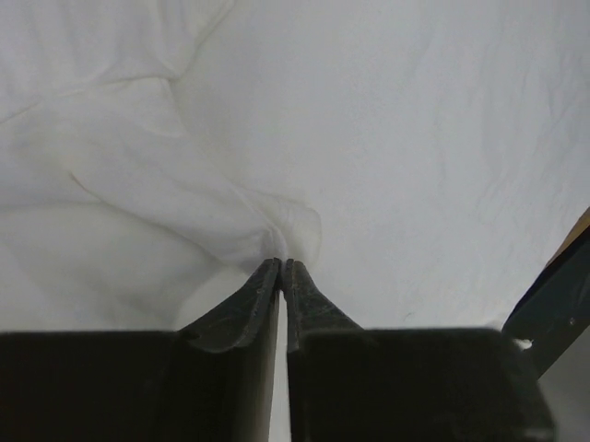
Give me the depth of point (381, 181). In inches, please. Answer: Looks like 7.7 in.
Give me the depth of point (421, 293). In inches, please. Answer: Looks like 9.6 in.
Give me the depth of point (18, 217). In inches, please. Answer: Looks like 5.0 in.
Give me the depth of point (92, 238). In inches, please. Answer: Looks like 5.5 in.
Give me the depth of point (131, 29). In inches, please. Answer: Looks like 4.8 in.
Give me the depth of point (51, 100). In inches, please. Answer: Looks like 4.5 in.
